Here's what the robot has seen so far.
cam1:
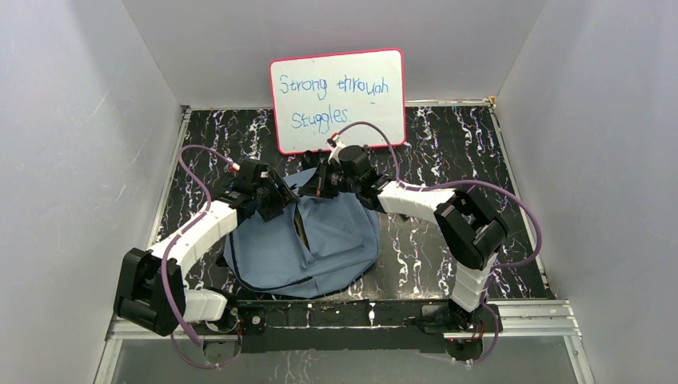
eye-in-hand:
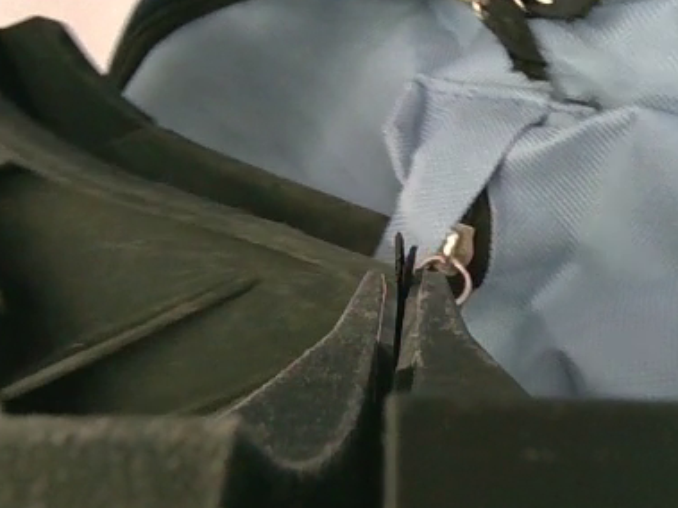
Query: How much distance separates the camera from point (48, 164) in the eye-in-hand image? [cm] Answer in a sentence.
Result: From where the picture was taken, point (48, 164) in the eye-in-hand image is about 14.3 cm away.
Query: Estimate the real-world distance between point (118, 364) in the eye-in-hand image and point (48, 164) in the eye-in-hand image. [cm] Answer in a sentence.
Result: The straight-line distance between point (118, 364) in the eye-in-hand image and point (48, 164) in the eye-in-hand image is 4.0 cm.
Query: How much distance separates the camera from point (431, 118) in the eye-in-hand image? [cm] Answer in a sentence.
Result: The camera is separated from point (431, 118) in the eye-in-hand image by 19.8 cm.
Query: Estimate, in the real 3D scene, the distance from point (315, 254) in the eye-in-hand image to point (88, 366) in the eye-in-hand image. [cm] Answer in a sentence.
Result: The direct distance between point (315, 254) in the eye-in-hand image and point (88, 366) in the eye-in-hand image works out to 4.7 cm.
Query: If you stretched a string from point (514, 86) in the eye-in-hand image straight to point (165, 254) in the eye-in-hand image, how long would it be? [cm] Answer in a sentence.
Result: The vector from point (514, 86) in the eye-in-hand image to point (165, 254) in the eye-in-hand image has a length of 9.1 cm.
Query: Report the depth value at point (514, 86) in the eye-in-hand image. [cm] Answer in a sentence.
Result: Relative to the camera, point (514, 86) in the eye-in-hand image sits at a depth of 18.4 cm.
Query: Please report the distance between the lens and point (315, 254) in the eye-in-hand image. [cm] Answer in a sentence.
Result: The distance from the camera to point (315, 254) in the eye-in-hand image is 15.6 cm.
